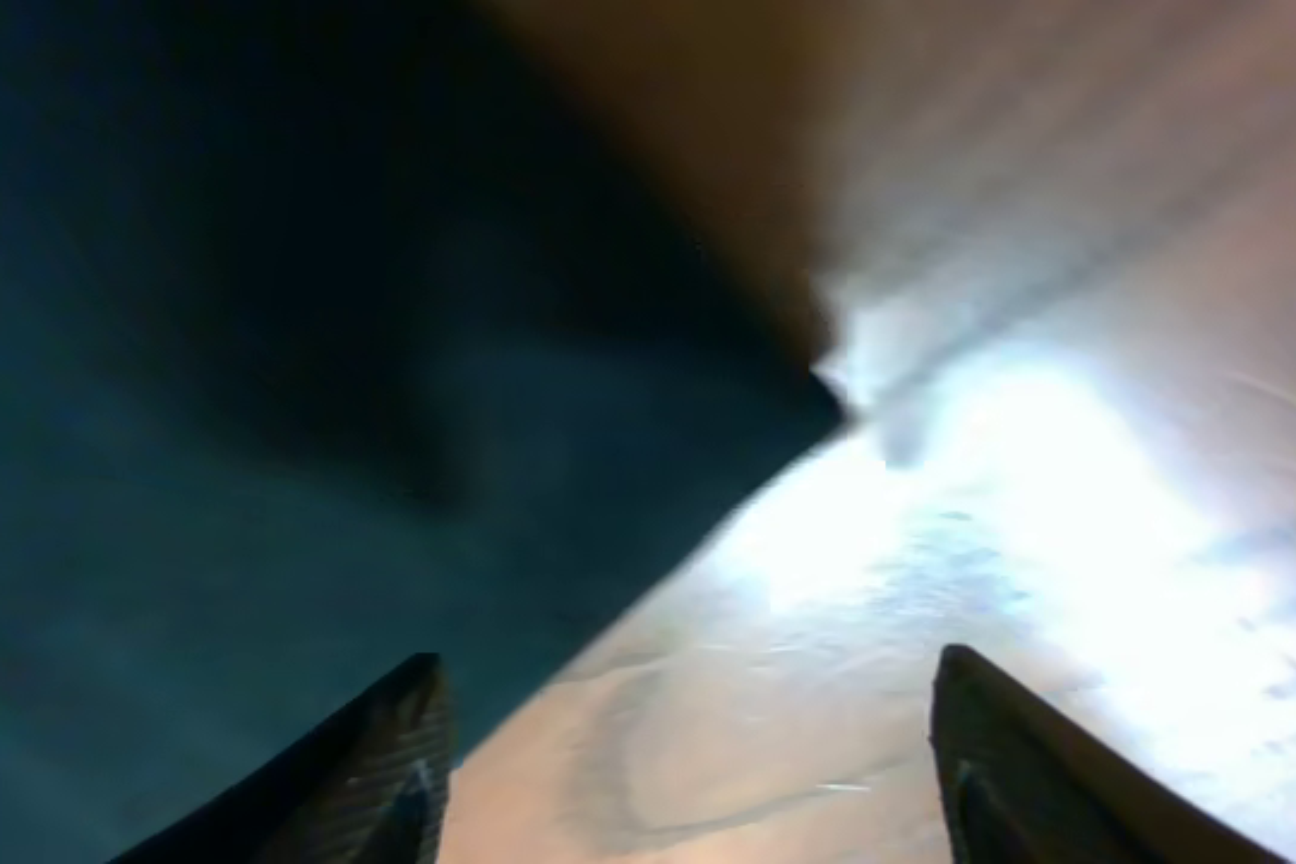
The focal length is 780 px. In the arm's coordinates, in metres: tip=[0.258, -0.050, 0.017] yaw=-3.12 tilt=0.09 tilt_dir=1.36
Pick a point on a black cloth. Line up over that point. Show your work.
Black cloth: at (286, 361)
Where the gripper would land: (690, 553)
Error right in the image ~ -0.054 m
Error up in the image ~ 0.034 m
Image right, in the arm's axes = (cos(yaw), sin(yaw)) = (cos(-3.12), sin(-3.12)) = (-1.000, -0.022)
Image up, in the arm's axes = (-sin(yaw), cos(yaw)) = (0.022, -1.000)
Move = error right * image right + error up * image up = -0.054 * (-1.000, -0.022) + 0.034 * (0.022, -1.000) = (0.055, -0.033) m
New position = tip + move = (0.258, -0.050) + (0.055, -0.033) = (0.313, -0.083) m
Distance to move = sqrt(0.055**2 + (-0.033)**2) = 0.064 m
Lined up already (within 0.02 m)? 0.064 >= 0.02, so no
